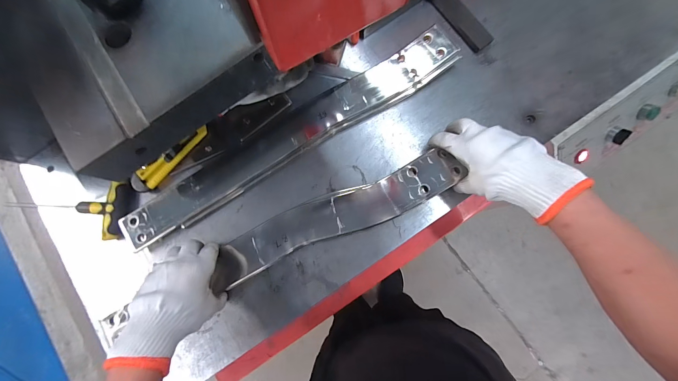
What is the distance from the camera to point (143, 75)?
1.087 ft

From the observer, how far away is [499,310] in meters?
1.24

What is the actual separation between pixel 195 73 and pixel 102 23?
146 mm

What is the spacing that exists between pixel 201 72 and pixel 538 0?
534 mm

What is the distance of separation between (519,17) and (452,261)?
102.3 centimetres

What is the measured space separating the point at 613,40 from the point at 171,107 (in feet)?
2.16

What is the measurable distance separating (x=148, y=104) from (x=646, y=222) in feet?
6.08

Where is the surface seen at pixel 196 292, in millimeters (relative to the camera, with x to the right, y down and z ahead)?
(-170, 122, 338)

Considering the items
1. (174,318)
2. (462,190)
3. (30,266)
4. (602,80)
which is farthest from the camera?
(30,266)

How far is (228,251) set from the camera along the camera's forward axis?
438mm

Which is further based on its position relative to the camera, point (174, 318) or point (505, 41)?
point (505, 41)

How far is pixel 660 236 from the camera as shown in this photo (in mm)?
1251

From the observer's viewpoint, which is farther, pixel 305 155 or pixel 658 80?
pixel 658 80

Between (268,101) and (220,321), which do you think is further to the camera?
(268,101)

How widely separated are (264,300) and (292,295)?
4.5 cm

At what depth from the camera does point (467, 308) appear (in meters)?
1.25

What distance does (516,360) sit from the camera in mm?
1220

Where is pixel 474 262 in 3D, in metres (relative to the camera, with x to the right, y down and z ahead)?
(0.599, 0.317, 1.260)

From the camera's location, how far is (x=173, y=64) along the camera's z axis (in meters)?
0.33

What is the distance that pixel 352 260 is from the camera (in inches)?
16.64

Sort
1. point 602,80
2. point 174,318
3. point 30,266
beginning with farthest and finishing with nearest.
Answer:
point 30,266 → point 602,80 → point 174,318

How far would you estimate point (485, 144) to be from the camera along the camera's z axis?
1.101ft

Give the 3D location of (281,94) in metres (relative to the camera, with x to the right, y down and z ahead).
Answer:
(-0.092, -0.155, 0.461)
